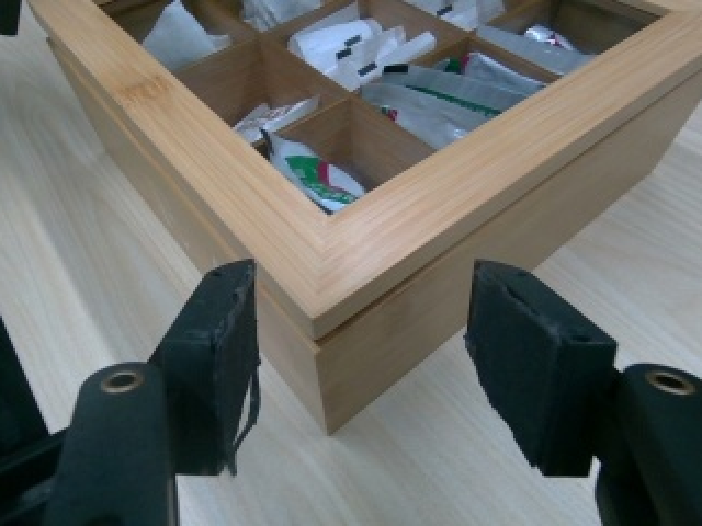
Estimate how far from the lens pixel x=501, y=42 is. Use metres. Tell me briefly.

The distance between the lens and pixel x=501, y=42 is 0.214 m.

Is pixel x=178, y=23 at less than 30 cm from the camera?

yes

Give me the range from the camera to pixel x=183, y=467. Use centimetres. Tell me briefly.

From where the picture was taken, pixel x=183, y=467 is about 7.2 cm away.

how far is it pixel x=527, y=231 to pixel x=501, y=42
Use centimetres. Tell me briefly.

Taking depth into account, pixel x=527, y=231 and pixel x=501, y=42 are 9.0 cm apart.

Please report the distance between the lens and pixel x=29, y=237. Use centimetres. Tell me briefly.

The distance from the camera to pixel x=29, y=237 is 24.9 cm.

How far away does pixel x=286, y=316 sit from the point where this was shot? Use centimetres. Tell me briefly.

Relative to the camera, pixel x=286, y=316 sits at a depth of 13.1 cm.

